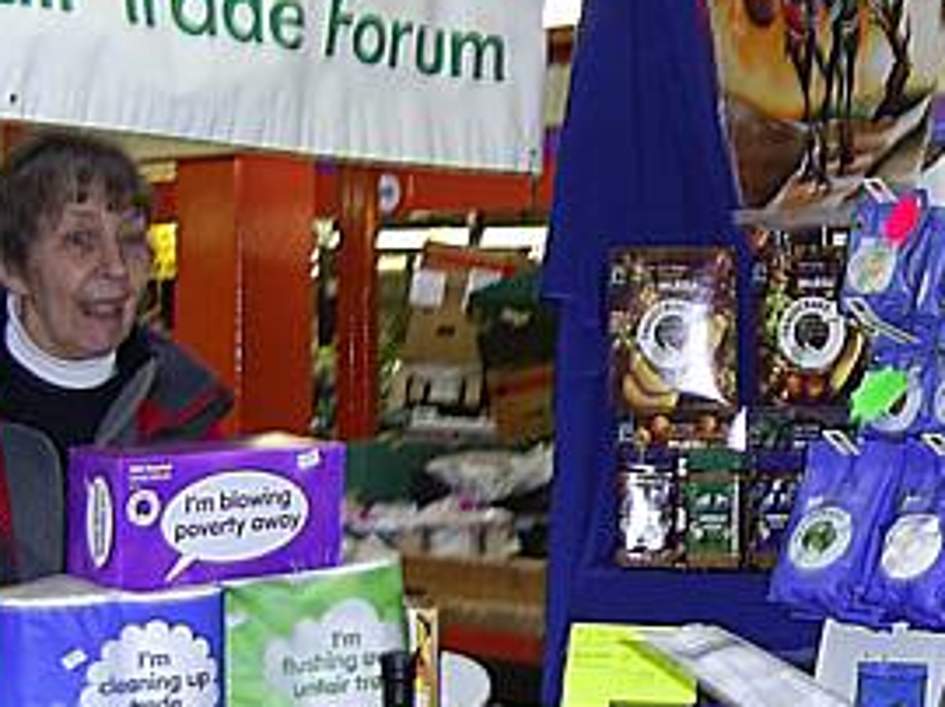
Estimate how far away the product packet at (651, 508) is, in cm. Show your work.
Endpoints: (648, 451), (648, 566)
Real span ≈ 22.0 cm
Span in pixels = 566 − 451 = 115 px
Focal length ≈ 2210 px
Depth = focal length × real span ÷ span in pixels = 2210 × 22.0 ÷ 115 = 422.8 cm
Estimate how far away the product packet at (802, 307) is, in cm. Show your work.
Endpoints: (809, 224), (809, 413)
Real span ≈ 35.7 cm
Span in pixels = 413 − 224 = 189 px
Depth = focal length × real span ÷ span in pixels = 2210 × 35.7 ÷ 189 = 417.4 cm
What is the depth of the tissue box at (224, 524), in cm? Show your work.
Endpoints: (67, 523), (346, 507)
Real span ≈ 36.4 cm
Span in pixels = √((346 − 67)² + (523 − 507)²) = 279 px
Depth = focal length × real span ÷ span in pixels = 2210 × 36.4 ÷ 279 = 288.3 cm
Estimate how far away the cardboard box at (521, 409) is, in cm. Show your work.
Endpoints: (521, 368), (521, 444)
Real span ≈ 28.3 cm
Span in pixels = 444 − 368 = 76 px
Depth = focal length × real span ÷ span in pixels = 2210 × 28.3 ÷ 76 = 822.9 cm
